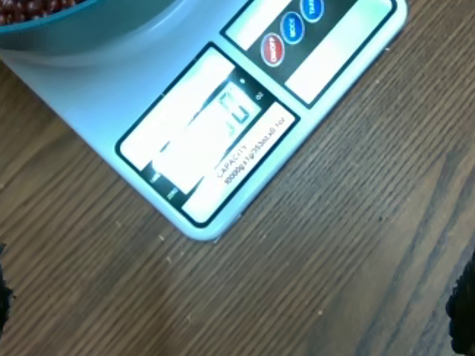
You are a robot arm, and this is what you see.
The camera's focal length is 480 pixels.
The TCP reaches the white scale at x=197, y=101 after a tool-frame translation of 1.9 centimetres left, 2.0 centimetres down and 13.0 centimetres forward.
